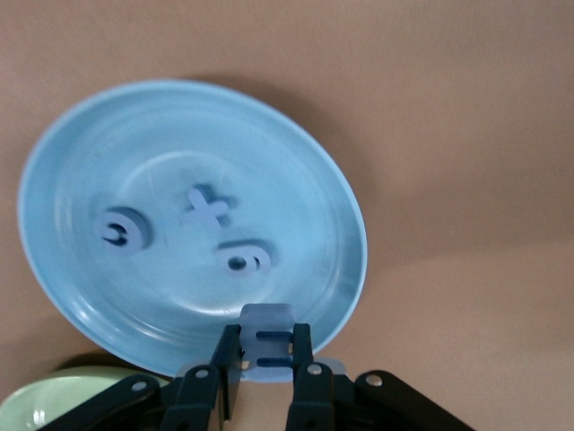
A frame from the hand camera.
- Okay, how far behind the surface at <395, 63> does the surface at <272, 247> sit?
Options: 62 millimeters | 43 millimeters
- 43 millimeters
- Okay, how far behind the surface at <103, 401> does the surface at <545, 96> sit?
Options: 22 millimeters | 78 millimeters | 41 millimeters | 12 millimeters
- 78 millimeters
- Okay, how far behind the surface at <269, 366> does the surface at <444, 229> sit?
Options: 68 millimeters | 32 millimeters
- 68 millimeters
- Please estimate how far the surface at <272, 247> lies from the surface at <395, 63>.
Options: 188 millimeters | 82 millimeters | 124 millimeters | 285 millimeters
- 124 millimeters
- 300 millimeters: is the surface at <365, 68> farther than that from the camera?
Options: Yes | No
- No
